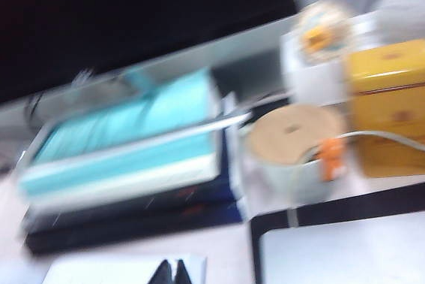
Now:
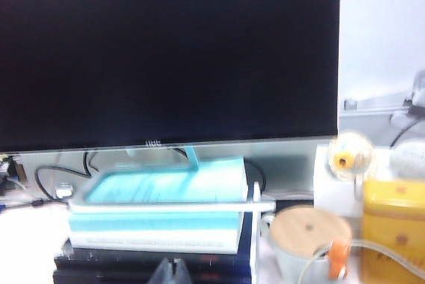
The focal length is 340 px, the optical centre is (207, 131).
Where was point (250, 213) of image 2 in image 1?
[224, 130]
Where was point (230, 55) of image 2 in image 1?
out of view
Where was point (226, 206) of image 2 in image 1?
[192, 129]
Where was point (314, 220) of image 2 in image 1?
[294, 120]
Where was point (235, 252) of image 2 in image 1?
[215, 176]
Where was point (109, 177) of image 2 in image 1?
[57, 129]
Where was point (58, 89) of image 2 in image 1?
out of view
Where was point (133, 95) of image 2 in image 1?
[38, 22]
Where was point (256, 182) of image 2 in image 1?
[226, 93]
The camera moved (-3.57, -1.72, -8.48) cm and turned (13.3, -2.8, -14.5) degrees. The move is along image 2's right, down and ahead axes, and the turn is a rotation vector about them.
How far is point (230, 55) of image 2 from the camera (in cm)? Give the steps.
Same point in image 1: out of view, so can't triangulate
Estimated depth ≈ 45.9 cm
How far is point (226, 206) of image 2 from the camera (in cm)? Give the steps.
Same point in image 1: (192, 129)
Lens distortion: small
Corrected for the turn = (192, 129) rotated by (-13.3, 2.8, 14.5) degrees = (199, 207)
Parallax in x = 199 − 226 = -27 px
Pixels from centre = 199 − 207 = -8 px
Depth = (focal length × move right − pixels from centre × move ahead) ÷ parallax = (340 × (-3.57) − (-8) × (-8.48)) ÷ (-27) = (-1213.8 − 67.84) ÷ (-27) = -1281.64 ÷ (-27) = 47.5 cm
